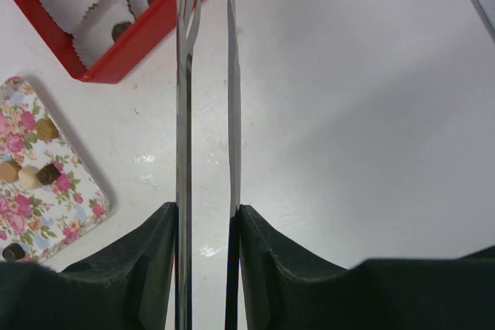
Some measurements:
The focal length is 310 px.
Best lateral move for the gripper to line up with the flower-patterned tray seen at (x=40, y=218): left.
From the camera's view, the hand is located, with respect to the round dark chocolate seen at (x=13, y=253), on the right.
